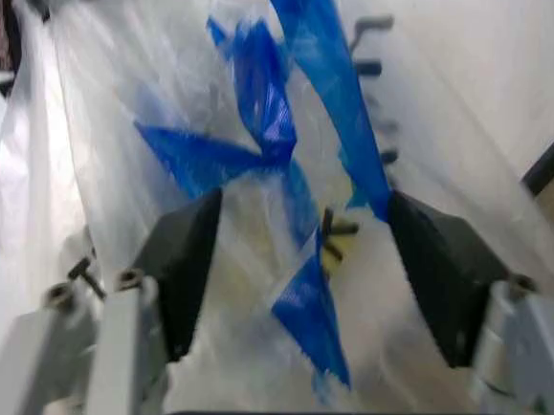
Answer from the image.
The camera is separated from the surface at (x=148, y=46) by 19.3 centimeters.
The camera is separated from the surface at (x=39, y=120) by 19.6 centimeters.
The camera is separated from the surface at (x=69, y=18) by 17.6 centimeters.
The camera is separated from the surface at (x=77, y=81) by 18.9 centimeters.
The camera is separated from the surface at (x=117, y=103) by 19.7 centimeters.
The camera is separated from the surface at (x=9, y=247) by 22.1 centimeters.
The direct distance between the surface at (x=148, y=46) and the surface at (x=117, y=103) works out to 3.4 centimeters.
